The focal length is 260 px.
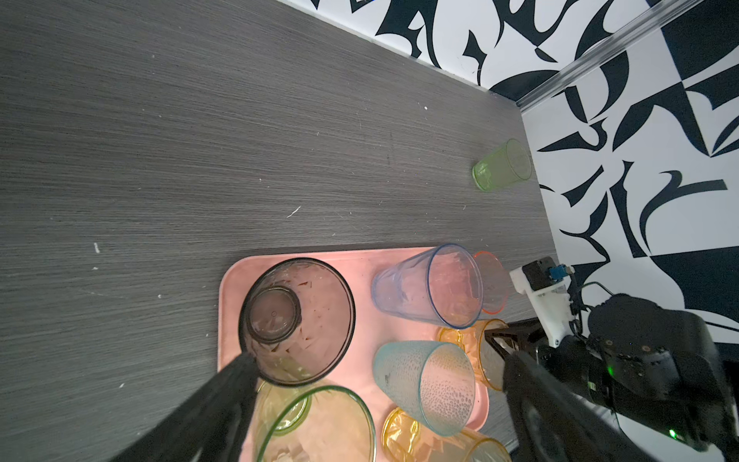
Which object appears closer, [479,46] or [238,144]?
[238,144]

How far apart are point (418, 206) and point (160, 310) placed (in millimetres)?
372

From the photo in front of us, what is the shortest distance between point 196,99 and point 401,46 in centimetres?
42.8

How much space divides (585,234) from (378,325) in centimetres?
63.9

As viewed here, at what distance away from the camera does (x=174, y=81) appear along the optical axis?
310 millimetres

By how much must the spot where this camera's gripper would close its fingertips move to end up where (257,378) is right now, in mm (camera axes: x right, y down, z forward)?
(-47, 6, 6)

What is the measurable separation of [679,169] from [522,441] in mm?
767

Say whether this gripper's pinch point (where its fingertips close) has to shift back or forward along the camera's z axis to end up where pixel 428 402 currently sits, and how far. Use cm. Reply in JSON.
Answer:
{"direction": "forward", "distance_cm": 15.4}

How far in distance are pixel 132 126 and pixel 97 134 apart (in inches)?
1.13

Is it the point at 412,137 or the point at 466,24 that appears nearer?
the point at 412,137

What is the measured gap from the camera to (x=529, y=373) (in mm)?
81

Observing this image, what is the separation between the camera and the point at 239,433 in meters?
0.09

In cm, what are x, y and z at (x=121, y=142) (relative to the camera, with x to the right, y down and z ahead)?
(-27.1, -7.7, 27.0)

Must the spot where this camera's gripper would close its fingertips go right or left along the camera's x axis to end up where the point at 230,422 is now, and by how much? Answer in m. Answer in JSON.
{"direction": "left", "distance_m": 0.046}

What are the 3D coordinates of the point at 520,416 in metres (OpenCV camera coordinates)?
(0.046, 0.060, 0.085)

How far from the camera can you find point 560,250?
2.398 ft

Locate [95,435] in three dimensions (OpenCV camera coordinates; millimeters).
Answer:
(-237, 167, 216)

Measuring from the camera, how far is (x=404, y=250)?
420mm

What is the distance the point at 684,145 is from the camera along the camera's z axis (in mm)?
539

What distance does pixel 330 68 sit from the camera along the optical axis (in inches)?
17.28

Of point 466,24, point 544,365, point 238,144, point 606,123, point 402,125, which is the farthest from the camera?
point 606,123

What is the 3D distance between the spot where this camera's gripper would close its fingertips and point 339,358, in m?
0.11

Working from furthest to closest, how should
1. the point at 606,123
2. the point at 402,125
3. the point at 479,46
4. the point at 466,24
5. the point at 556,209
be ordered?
the point at 556,209
the point at 606,123
the point at 479,46
the point at 466,24
the point at 402,125

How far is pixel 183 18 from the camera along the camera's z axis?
13.12 inches

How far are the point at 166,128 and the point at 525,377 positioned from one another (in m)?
0.39

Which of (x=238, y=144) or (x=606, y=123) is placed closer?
(x=238, y=144)

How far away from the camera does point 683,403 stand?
0.670 feet
